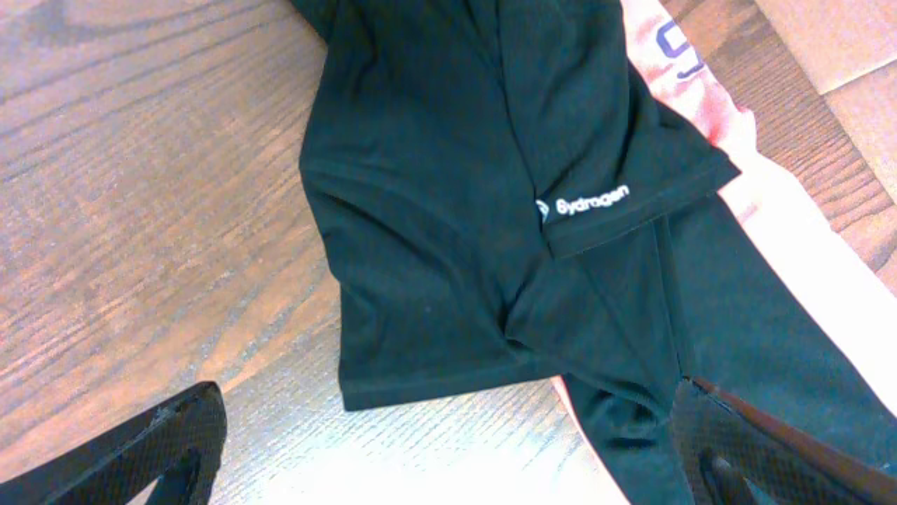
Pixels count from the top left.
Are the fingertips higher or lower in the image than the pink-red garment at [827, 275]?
In the image, the fingertips appear lower than the pink-red garment at [827, 275].
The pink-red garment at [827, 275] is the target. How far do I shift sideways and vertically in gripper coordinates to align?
You'd move 28.2 centimetres right and 8.4 centimetres down.
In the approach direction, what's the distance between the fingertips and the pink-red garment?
22.6 centimetres along the approach axis.
